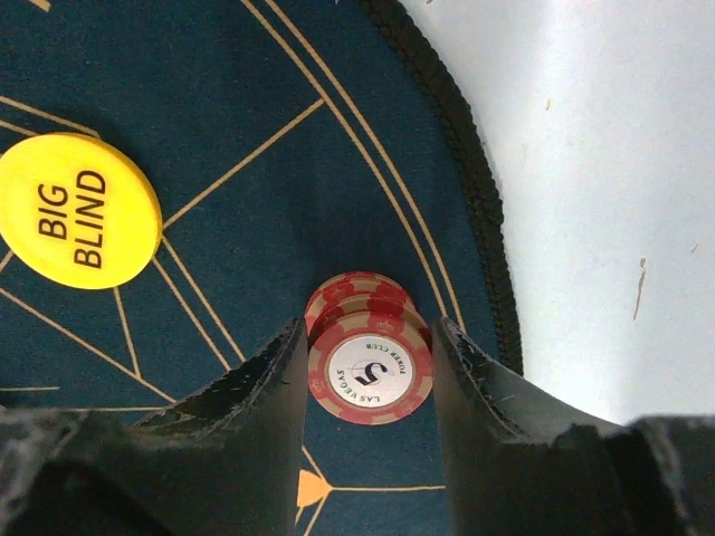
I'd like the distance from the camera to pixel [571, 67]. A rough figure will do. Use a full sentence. The scene depth at pixel [571, 67] is 0.14m.
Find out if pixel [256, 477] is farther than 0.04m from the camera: yes
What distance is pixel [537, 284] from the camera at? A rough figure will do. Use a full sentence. The scene depth at pixel [537, 284] is 0.17m.
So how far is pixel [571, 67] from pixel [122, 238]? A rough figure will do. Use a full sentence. Between pixel [571, 67] and pixel [122, 238], the distance is 0.15m.
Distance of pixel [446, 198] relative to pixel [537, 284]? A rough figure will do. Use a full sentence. Pixel [446, 198] lies at a distance from pixel [537, 284] of about 0.05m.
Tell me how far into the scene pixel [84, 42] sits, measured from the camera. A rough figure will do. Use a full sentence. The z-distance from the camera to pixel [84, 42] is 0.13m.
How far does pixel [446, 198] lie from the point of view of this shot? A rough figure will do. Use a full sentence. Pixel [446, 198] is at a depth of 0.15m.
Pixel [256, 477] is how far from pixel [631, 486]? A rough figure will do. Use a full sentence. Measured point to point, pixel [631, 486] and pixel [256, 477] are 0.06m apart.
